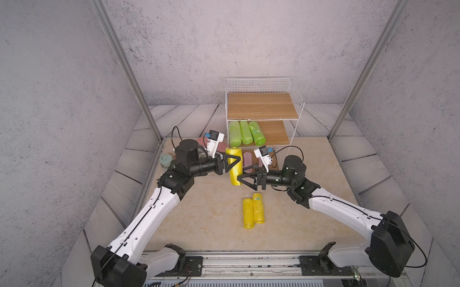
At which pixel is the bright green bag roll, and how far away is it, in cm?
(259, 140), 83.9 cm
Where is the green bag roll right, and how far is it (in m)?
(247, 139), 0.840 m
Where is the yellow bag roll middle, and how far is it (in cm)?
(248, 212), 85.6 cm
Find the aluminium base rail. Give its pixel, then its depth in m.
(273, 266), 0.758 m
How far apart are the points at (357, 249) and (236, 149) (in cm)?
47.4
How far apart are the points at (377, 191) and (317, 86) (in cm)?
61.7
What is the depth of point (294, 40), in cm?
82.8
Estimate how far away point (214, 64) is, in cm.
91.2
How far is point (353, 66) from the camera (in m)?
0.92
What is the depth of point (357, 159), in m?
1.02
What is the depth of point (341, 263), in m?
0.60
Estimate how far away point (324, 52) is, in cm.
86.6
